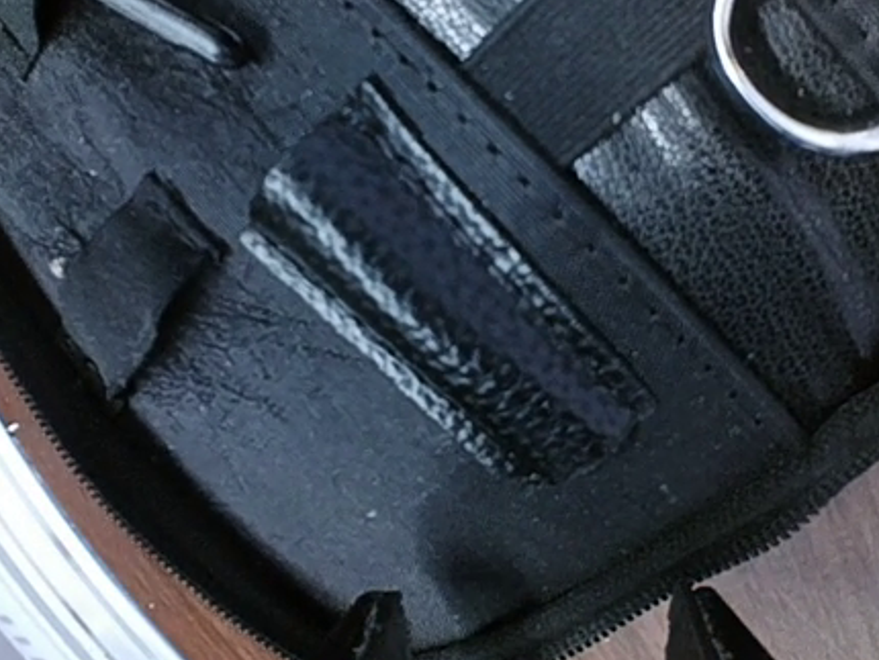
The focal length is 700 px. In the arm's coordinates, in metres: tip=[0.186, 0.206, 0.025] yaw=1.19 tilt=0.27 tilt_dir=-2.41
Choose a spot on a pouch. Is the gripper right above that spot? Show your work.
Pouch: at (332, 442)
Going straight down, the gripper lands at: (552, 578)
Offset right in the picture ~ -0.033 m
Offset up in the picture ~ 0.023 m
Picture right, in the arm's axes = (cos(yaw), sin(yaw)) = (cos(1.19), sin(1.19)) = (0.372, 0.928)
Picture up, in the arm's axes = (-sin(yaw), cos(yaw)) = (-0.928, 0.372)
Move = offset right * picture right + offset up * picture up = -0.033 * (0.372, 0.928) + 0.023 * (-0.928, 0.372) = (-0.034, -0.022) m
Goal = tip + move = (0.186, 0.206) + (-0.034, -0.022) = (0.152, 0.184) m
Length of the move = sqrt((-0.034)**2 + (-0.022)**2) = 0.040 m
Lined up (within 0.02 m)? 0.040 >= 0.02, so no
